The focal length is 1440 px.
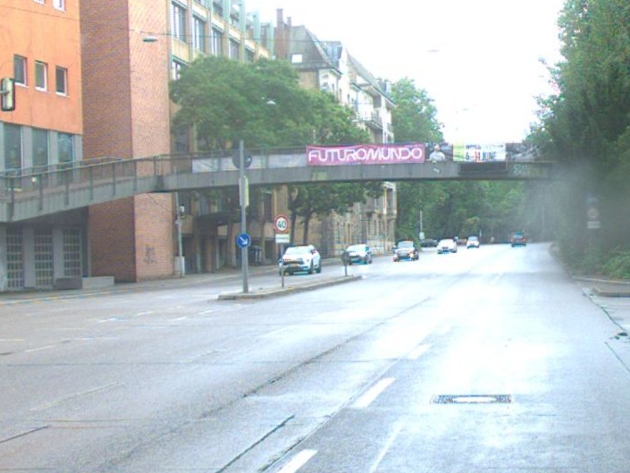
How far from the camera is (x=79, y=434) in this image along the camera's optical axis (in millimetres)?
12334

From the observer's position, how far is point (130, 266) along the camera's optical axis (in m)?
80.0

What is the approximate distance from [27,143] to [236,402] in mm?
56106

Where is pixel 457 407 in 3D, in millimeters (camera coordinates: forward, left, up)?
(13574, -1337, -1538)

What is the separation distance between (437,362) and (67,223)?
55237 mm

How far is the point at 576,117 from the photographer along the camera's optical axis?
209 ft

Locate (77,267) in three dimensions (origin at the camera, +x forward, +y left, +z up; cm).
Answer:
(7394, 1158, -149)

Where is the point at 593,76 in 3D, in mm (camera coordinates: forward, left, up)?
(63316, -12325, 6802)

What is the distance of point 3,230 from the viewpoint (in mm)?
66795

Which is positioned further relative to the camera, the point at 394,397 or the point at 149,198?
the point at 149,198

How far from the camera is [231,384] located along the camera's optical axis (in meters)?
16.8

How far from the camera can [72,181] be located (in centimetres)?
6532

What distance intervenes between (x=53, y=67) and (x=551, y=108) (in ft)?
79.0

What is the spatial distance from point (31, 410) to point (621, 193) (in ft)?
164

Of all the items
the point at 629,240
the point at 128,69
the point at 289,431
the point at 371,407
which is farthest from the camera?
the point at 128,69

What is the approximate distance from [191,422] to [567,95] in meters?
58.4

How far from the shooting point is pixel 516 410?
13.2 metres

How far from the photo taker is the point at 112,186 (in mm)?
69542

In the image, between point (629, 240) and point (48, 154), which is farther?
point (48, 154)

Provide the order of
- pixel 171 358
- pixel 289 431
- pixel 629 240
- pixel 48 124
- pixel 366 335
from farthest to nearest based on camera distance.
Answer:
pixel 48 124 > pixel 629 240 > pixel 366 335 > pixel 171 358 > pixel 289 431

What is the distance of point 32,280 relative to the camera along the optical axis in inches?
2727

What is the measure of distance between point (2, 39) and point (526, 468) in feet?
197
